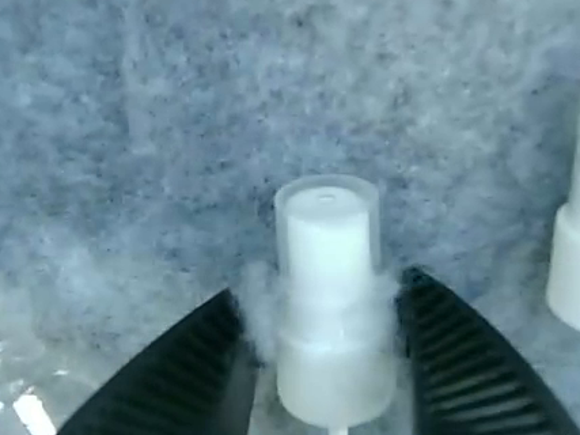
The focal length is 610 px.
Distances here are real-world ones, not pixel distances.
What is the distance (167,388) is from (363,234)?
0.127 ft

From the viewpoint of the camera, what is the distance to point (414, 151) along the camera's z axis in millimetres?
106

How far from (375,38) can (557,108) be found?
33mm

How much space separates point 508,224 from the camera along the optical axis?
112mm

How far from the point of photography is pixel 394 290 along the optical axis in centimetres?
11.2

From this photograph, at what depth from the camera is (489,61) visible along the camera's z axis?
0.099 meters

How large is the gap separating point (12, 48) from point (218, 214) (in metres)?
0.044

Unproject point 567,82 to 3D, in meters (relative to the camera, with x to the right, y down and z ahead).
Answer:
(0.045, -0.022, 0.099)

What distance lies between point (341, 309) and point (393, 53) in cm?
4.3

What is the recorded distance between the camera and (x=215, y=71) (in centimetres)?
10.2

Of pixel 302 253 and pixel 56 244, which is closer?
pixel 302 253

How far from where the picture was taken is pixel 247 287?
119 mm

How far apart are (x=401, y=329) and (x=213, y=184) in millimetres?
43

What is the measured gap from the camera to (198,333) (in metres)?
0.109

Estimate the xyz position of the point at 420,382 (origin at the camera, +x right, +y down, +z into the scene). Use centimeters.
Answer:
(2.0, 2.5, 9.4)

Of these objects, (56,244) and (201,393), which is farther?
(56,244)

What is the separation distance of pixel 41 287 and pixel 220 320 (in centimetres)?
3.9

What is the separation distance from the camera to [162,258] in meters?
0.119

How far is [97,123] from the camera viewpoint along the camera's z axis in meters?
0.107

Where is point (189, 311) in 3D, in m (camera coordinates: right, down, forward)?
(-0.020, 0.019, 0.125)
